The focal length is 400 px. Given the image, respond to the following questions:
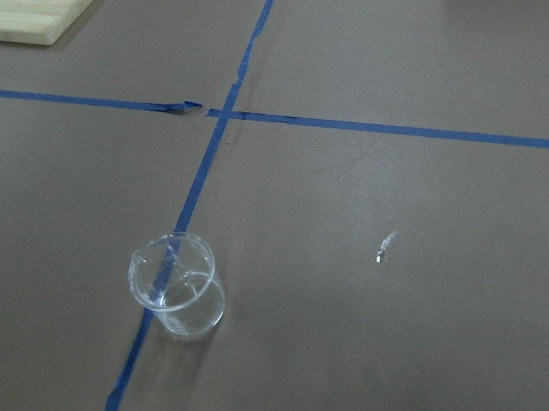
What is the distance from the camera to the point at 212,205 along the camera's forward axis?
32.8 centimetres

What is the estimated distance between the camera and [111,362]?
261 millimetres

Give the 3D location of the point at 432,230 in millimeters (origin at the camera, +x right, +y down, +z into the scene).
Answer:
(120, 20, 303)

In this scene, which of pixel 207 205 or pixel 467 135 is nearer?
pixel 207 205

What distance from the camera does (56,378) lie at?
258mm

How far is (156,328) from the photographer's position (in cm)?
27.2

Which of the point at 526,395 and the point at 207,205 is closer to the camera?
the point at 526,395

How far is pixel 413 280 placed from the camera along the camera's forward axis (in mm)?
282

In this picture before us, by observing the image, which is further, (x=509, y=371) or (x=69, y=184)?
(x=69, y=184)

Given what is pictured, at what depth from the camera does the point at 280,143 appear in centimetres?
36.2

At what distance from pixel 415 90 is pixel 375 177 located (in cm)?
12.0

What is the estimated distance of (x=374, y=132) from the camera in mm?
364

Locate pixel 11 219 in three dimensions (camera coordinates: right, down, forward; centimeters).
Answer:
(-22.1, 1.3, 33.1)

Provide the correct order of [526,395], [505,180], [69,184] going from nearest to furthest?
[526,395]
[505,180]
[69,184]

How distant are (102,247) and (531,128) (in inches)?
15.07

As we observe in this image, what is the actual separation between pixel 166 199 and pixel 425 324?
22.1 centimetres

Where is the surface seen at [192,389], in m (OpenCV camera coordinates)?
(-0.052, 0.117, 0.250)

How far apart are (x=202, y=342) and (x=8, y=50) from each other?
436mm

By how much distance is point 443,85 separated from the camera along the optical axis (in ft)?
1.291

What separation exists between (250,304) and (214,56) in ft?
0.954

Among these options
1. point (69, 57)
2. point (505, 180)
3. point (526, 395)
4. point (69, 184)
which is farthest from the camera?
point (69, 57)

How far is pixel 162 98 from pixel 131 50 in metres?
0.099

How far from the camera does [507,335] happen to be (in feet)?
0.846
